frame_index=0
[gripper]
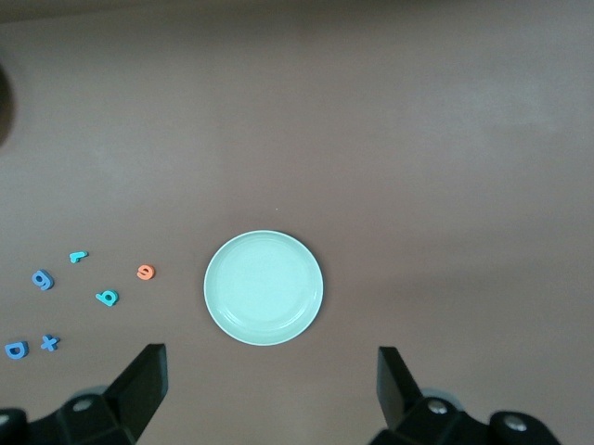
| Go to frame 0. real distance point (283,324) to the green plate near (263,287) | 2.9 inches |
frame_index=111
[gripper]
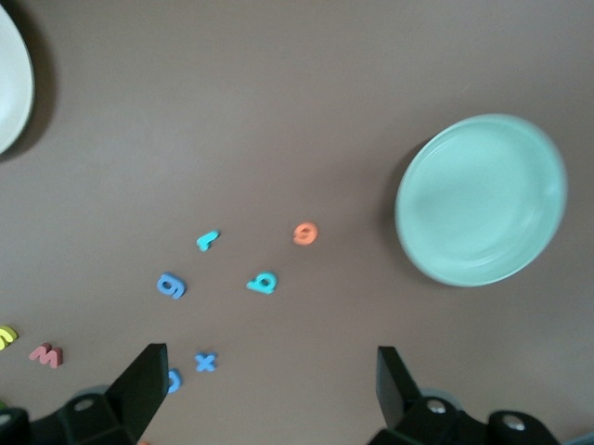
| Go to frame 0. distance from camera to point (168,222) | 24.0 inches |
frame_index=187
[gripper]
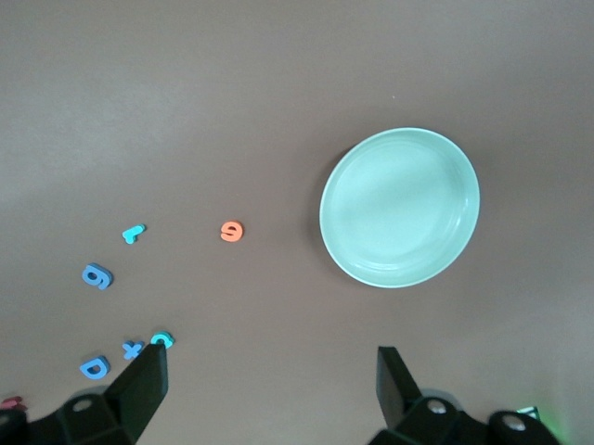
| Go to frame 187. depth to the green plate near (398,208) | 17.7 inches |
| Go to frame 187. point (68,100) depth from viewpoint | 15.3 inches |
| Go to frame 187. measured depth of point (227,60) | 15.3 inches |
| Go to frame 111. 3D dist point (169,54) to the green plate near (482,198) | 15.6 inches |
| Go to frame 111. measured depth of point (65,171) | 16.2 inches |
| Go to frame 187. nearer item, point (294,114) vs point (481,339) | point (294,114) |
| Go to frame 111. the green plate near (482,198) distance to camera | 17.0 inches |
